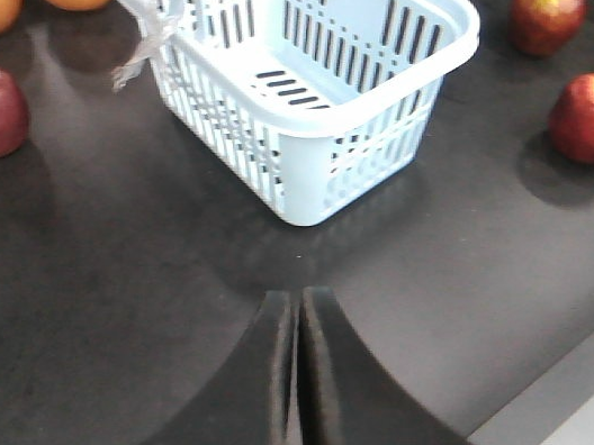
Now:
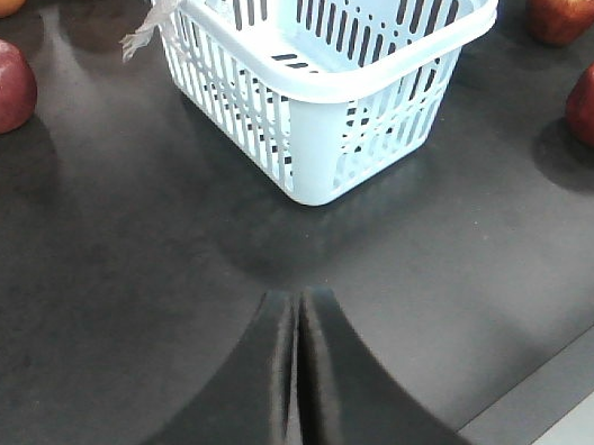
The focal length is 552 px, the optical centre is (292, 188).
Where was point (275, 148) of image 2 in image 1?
[265, 169]
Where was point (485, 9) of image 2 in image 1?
[466, 37]
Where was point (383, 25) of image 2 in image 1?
[368, 45]
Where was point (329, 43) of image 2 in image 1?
[316, 60]
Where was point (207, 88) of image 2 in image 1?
[197, 109]
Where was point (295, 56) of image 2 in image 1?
[283, 73]
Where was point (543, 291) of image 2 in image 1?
[527, 306]
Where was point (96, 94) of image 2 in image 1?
[88, 116]
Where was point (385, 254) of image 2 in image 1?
[374, 273]
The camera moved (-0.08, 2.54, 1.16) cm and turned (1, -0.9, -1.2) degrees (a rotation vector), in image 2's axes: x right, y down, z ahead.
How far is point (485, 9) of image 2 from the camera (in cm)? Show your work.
Same point in image 1: (466, 37)
Lens distortion: small
Without the rotation = (466, 37) rotated by (-1, 0.9, 1.2) degrees = (478, 50)
Disparity in y = 50 - 9 = 41 px
Pixels from centre = 50 - 188 = -138 px
Depth = (focal length · move down - pixels from centre · move ahead) / disparity = (552 · 2.54 - (-138) · 1.16) / 41 = (1402.08 - (-160.08)) / 41 = 1562.16 / 41 = 38.1 cm
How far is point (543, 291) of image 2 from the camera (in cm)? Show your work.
Same point in image 1: (527, 306)
Lens distortion: small
Without the rotation = (527, 306) rotated by (-1, 0.9, 1.2) degrees = (536, 322)
Disparity in y = 322 - 291 = 31 px
Pixels from centre = 322 - 188 = 134 px
Depth = (focal length · move down - pixels from centre · move ahead) / disparity = (552 · 2.54 - 134 · 1.16) / 31 = (1402.08 - 155.44) / 31 = 1246.64 / 31 = 40.2 cm
